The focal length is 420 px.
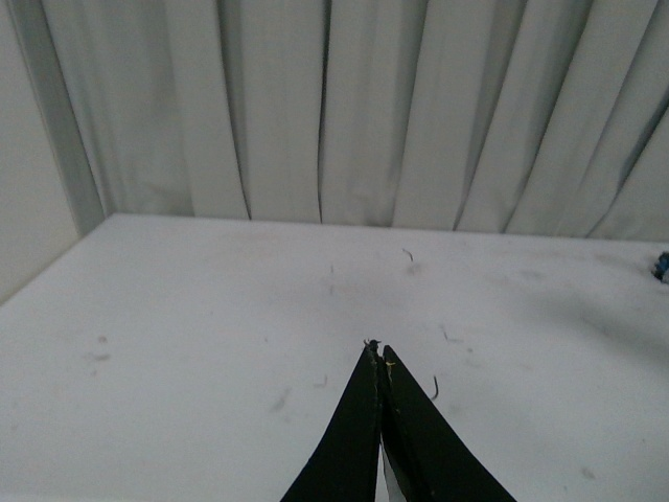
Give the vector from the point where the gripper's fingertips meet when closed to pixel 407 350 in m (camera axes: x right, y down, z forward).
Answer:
(0.072, 0.084, 0.367)

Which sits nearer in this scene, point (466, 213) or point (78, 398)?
point (78, 398)

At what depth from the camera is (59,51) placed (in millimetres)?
559

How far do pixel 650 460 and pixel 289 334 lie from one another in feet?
1.193

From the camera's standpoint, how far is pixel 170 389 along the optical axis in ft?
1.332

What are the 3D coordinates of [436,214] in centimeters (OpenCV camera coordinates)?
(16.8, -7.0, 69.1)

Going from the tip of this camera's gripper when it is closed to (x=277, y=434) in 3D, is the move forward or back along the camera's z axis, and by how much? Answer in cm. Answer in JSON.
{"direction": "forward", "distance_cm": 26.7}

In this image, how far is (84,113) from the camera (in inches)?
23.99

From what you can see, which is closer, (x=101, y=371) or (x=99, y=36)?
(x=101, y=371)

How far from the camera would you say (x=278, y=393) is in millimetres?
408

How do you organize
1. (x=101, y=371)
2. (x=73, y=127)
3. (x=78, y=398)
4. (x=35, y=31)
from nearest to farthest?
(x=78, y=398), (x=101, y=371), (x=35, y=31), (x=73, y=127)

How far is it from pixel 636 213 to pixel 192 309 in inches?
27.47

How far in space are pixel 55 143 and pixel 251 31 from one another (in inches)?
12.35

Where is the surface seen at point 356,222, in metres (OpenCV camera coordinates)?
(0.037, -0.060, 0.714)

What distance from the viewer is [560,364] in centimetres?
46.0

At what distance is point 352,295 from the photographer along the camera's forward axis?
1.817 ft

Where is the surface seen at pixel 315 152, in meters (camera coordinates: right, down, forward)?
(-0.030, -0.158, 0.629)

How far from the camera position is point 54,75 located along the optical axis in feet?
1.851

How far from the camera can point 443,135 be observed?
597 millimetres

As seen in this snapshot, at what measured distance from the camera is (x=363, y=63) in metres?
0.553

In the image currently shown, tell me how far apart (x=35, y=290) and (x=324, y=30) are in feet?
1.656

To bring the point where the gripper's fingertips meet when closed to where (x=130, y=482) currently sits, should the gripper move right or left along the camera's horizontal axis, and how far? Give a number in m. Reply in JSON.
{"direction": "left", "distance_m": 0.171}

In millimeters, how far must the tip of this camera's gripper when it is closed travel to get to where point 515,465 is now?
332

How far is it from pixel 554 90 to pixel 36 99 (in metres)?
0.694

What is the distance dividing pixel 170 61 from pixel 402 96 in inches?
12.81

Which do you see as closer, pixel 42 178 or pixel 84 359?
pixel 84 359

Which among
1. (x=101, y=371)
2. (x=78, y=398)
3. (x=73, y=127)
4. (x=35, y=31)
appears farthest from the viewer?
(x=73, y=127)
